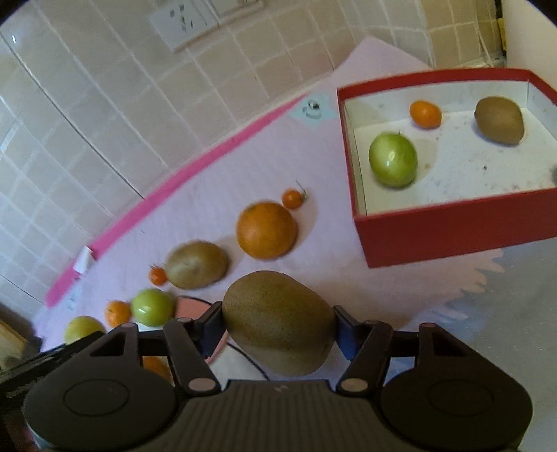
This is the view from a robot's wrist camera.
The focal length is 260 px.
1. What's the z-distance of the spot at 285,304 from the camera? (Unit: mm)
116 mm
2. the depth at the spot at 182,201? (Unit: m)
0.399 m
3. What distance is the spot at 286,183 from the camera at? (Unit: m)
0.322 m
